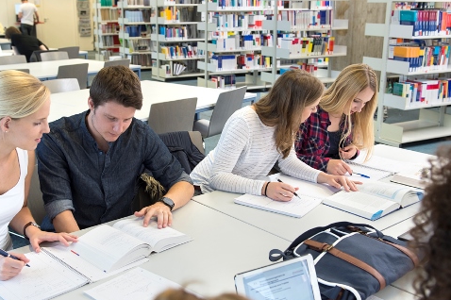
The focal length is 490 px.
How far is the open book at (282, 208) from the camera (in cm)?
203.7
